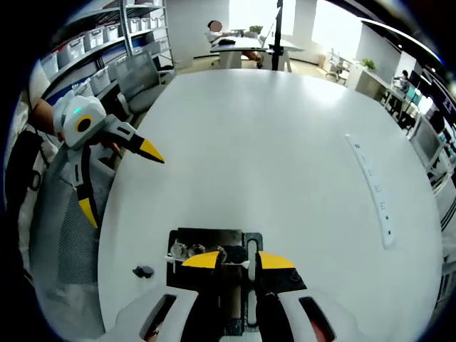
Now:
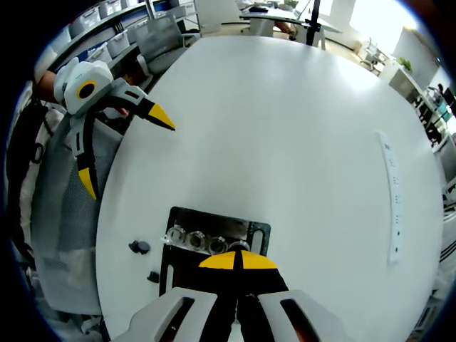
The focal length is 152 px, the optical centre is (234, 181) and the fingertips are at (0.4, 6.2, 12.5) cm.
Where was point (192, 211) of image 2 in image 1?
[189, 229]
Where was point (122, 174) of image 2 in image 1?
[117, 207]
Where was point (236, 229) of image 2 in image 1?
[231, 238]
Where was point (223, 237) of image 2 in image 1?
[221, 246]
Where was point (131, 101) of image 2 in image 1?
[123, 137]
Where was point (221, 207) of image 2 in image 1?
[214, 223]
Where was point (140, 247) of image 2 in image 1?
[144, 271]
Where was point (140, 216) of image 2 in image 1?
[140, 243]
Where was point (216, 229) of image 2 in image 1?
[213, 241]
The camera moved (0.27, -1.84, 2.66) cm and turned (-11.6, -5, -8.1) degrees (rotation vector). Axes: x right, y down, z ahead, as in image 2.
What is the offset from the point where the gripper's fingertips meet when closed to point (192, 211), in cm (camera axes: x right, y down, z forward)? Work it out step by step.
Match in image 1: (189, 229)
Lens distortion: small
With the camera's turn undone = (189, 229) rotated by (11.6, 5, 8.1) degrees = (201, 191)
Shift in y = 191 − 211 = -20 px
Pixels from centre = 191 − 181 = 10 px
Depth = (focal length × move down − pixels from centre × move ahead) ÷ shift = (152 × (-1.84) − 10 × 2.66) ÷ (-20) = (-279.68 − 26.6) ÷ (-20) = -306.28 ÷ (-20) = 15.3 cm
Right of the camera ≈ -4.4 cm
Down from the camera ≈ 3.2 cm
Offset = (right, down, depth) − fingertips = (-4.4, 3.2, 15.3) − (0.4, 6.2, 12.5) = (-4.8, -3.0, 2.8) cm
If I closed now, would that point be between the fingertips? no
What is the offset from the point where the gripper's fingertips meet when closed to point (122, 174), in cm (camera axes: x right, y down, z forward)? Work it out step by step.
Match in image 1: (117, 207)
Lens distortion: too large to triangulate
Depth ≈ 22.9 cm
Right of the camera ≈ -21.3 cm
Down from the camera ≈ -1.2 cm
Offset = (right, down, depth) − fingertips = (-21.3, -1.2, 22.9) − (0.4, 6.2, 12.5) = (-21.7, -7.4, 10.4) cm
If I closed now, would that point be between the fingertips? no
